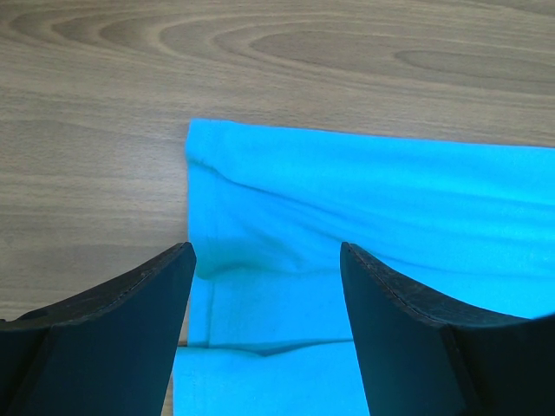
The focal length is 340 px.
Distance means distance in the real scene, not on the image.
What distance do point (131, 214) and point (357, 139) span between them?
15.3 centimetres

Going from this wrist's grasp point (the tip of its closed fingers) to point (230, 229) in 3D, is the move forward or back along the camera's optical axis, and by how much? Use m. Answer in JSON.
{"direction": "forward", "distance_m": 0.067}

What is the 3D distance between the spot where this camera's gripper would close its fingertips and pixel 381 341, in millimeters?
68

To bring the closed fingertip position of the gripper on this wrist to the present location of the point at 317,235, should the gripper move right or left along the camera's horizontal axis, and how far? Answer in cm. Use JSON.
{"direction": "right", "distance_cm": 3.1}

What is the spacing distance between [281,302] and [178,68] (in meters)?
0.163

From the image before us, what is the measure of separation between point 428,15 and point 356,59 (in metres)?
0.059

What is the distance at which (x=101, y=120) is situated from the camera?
20.8 centimetres

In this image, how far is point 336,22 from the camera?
0.220m

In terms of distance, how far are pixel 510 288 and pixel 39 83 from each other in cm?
33.7

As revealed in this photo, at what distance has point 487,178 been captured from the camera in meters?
0.231

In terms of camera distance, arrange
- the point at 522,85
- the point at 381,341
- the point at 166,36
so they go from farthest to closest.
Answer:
1. the point at 522,85
2. the point at 166,36
3. the point at 381,341

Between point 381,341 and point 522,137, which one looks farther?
point 522,137

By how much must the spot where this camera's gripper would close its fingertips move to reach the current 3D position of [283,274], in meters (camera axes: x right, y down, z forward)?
(0.008, 0.024, 0.073)

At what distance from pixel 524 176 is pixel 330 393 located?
0.200 m

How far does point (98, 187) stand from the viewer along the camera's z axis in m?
0.210

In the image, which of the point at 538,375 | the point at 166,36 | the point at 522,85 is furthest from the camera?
the point at 522,85

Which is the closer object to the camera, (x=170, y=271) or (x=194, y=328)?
(x=170, y=271)

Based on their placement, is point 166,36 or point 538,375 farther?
point 166,36

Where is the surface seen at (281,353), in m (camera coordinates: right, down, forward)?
(0.001, 0.093, 0.224)

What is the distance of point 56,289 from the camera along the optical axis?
0.690ft

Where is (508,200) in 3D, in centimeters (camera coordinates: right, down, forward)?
(15.8, -0.8, 23.3)

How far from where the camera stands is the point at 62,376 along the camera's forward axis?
62 mm

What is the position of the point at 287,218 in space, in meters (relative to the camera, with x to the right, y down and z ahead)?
(0.005, 0.004, 0.220)

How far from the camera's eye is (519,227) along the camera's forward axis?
23.4 cm

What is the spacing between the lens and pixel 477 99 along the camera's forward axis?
23.1 cm

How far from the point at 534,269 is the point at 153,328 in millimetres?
256

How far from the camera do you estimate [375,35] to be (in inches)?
8.75
